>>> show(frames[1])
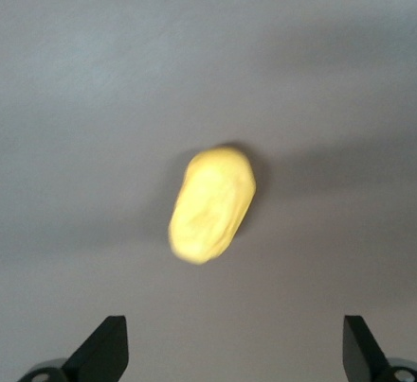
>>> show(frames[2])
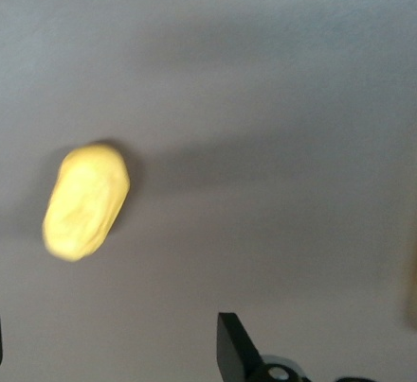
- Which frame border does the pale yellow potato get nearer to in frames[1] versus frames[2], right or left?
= right
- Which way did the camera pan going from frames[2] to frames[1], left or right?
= left
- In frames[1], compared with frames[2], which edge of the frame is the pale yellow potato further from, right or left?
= left
